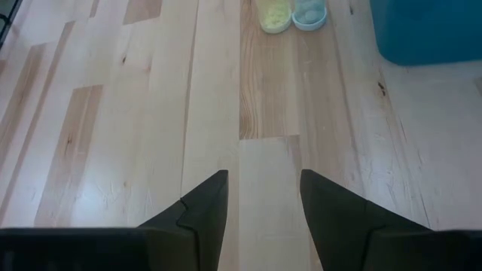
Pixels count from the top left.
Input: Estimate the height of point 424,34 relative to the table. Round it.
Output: About 3 cm
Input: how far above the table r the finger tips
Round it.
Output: About 6 cm
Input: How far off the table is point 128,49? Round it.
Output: About 0 cm
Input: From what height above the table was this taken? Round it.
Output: About 16 cm
